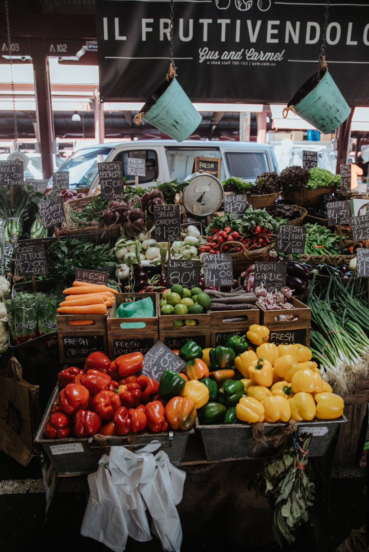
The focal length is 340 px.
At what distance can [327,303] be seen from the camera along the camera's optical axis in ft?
8.43

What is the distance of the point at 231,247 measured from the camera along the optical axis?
9.45 ft

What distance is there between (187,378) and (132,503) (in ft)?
2.12

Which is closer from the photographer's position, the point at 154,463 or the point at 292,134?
the point at 154,463

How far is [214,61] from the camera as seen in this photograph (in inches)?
135

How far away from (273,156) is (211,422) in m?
6.53

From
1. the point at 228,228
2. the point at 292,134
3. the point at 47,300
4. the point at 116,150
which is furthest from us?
the point at 292,134

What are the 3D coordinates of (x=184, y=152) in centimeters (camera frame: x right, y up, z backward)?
(0, 236, -643)

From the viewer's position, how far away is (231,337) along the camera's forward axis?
205 cm

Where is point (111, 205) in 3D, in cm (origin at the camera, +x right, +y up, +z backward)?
(-75, 73, -346)

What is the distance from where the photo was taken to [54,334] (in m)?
2.39

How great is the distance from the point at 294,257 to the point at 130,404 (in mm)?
1926

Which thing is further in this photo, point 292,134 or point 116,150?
point 292,134

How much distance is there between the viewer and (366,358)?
2139 mm

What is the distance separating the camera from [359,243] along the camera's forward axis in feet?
11.0

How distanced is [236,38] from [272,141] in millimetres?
11216

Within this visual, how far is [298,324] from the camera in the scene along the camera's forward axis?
7.16 ft

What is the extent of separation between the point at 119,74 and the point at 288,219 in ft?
7.66

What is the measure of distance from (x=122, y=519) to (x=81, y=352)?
3.12ft

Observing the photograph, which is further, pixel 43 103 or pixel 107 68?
pixel 43 103

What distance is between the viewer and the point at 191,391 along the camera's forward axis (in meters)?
1.76

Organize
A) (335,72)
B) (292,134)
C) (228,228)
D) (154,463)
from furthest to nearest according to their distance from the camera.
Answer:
1. (292,134)
2. (335,72)
3. (228,228)
4. (154,463)

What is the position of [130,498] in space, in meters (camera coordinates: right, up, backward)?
(-0.25, -1.04, -1.58)
